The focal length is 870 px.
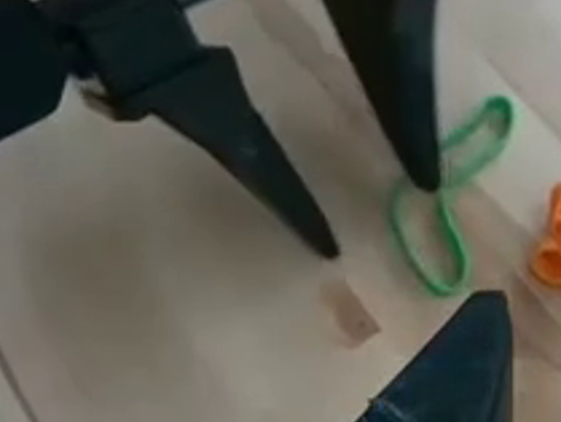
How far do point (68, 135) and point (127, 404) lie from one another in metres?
0.089

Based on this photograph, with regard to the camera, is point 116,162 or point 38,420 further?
point 116,162

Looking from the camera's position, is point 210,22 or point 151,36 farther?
point 210,22

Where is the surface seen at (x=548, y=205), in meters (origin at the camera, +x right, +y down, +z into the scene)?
(0.085, -0.002, 0.266)

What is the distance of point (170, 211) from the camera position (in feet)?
0.886

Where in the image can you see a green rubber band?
(436,221)

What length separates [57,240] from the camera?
10.50 inches

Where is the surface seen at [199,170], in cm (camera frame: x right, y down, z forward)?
(-2.2, -1.2, 27.7)

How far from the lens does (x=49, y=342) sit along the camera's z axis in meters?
0.251

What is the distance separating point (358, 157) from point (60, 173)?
88 mm

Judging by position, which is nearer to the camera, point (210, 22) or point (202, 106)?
point (202, 106)

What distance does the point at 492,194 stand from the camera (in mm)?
269

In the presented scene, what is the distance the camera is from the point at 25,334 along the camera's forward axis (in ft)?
0.827

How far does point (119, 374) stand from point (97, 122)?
0.083 m

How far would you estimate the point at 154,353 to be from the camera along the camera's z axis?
0.813ft

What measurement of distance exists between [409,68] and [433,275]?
62 millimetres

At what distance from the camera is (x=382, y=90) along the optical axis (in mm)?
255

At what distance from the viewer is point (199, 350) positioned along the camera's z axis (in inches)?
9.74
